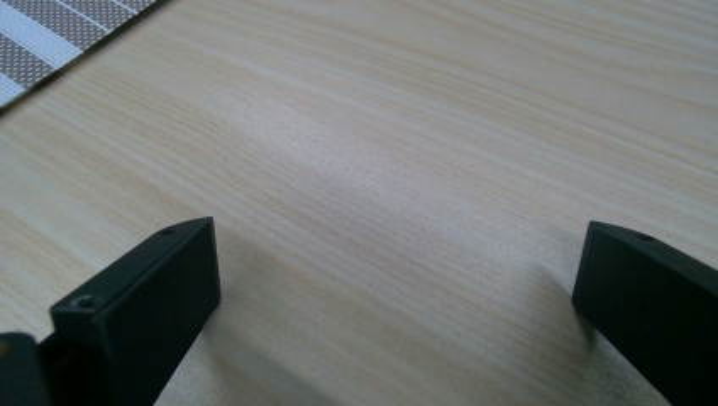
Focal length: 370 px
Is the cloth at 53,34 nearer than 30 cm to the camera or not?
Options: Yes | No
Yes
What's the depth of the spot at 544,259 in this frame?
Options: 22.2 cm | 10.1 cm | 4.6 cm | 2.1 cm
10.1 cm
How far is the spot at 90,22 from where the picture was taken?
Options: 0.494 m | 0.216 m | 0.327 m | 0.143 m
0.143 m
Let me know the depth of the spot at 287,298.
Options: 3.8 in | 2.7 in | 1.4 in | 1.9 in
3.8 in
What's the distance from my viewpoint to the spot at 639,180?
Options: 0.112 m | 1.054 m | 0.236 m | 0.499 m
0.112 m
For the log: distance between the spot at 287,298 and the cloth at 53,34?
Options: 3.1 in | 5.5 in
5.5 in
